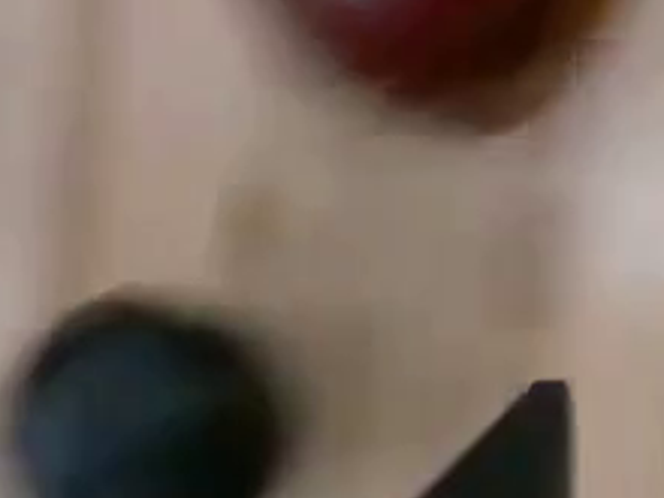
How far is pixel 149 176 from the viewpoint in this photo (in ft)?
0.79

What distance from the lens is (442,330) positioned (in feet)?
0.75

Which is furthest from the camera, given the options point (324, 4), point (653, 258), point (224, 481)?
point (653, 258)

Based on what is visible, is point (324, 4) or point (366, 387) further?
point (366, 387)

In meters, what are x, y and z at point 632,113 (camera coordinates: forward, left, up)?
(0.221, -0.070, 0.032)

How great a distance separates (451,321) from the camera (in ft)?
0.75

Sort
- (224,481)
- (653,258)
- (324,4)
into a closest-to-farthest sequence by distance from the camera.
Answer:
1. (324,4)
2. (224,481)
3. (653,258)

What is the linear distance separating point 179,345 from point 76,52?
0.08 metres

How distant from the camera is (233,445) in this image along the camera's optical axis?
197 mm

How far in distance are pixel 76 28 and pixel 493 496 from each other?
0.640 feet

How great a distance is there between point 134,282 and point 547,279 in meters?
0.10

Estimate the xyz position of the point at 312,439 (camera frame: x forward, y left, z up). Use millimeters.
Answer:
(234, 4, -45)

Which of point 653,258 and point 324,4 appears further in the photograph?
point 653,258

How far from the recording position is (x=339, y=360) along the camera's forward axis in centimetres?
23.3

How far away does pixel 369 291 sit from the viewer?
232mm

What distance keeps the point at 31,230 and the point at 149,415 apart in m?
0.07

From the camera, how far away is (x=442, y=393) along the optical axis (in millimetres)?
229

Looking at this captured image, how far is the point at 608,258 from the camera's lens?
0.22 metres

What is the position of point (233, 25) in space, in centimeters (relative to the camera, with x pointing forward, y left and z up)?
(23.7, 2.1, 5.2)

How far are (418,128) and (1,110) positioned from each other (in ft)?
0.32

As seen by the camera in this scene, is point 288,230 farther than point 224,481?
Yes

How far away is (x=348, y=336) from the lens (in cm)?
23.3

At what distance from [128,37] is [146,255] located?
51mm
